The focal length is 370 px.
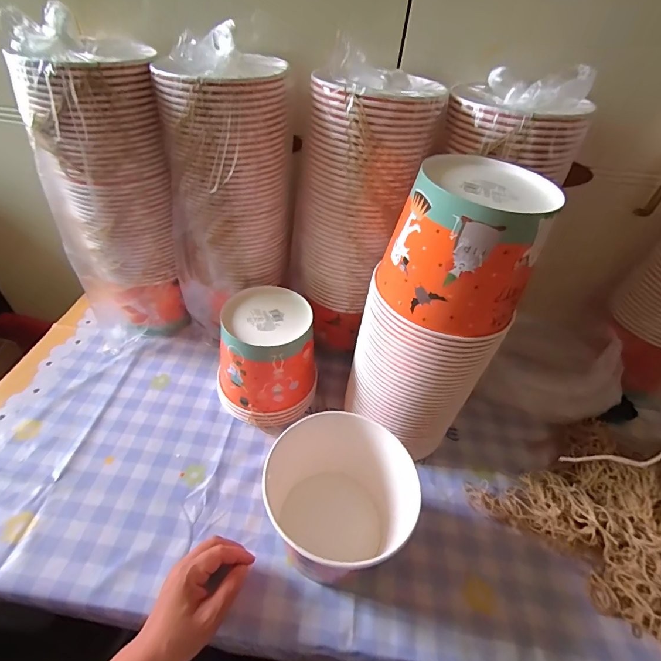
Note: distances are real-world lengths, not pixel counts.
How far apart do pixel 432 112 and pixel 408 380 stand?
12.48 inches

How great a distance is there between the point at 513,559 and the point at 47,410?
2.296 ft

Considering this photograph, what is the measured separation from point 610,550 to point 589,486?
0.081 meters

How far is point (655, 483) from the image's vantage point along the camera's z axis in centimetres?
51.5

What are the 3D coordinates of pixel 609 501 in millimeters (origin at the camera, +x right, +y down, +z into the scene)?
(377, 231, 522)

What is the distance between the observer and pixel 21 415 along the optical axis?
1.789 feet

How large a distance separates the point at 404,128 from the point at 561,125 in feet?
0.552

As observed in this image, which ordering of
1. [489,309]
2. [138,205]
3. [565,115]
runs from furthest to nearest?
[138,205]
[565,115]
[489,309]

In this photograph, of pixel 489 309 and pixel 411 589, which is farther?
pixel 411 589

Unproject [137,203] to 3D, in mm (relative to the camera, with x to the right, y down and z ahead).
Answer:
(-283, -187, 515)

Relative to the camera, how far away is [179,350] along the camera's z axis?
67.9 centimetres

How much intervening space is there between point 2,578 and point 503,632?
0.567 metres

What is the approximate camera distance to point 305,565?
0.453 meters

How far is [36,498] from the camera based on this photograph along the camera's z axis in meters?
0.466

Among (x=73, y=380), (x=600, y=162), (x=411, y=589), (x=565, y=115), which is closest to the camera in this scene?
(x=565, y=115)

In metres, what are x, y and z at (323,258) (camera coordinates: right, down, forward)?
(-0.012, -0.112, 0.556)

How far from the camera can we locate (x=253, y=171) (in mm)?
463

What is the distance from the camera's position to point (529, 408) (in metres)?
0.620

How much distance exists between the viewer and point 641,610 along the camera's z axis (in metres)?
0.449

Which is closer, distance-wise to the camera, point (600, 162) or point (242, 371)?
point (242, 371)

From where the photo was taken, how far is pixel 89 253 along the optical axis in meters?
0.561

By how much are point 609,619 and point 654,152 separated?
0.688 m
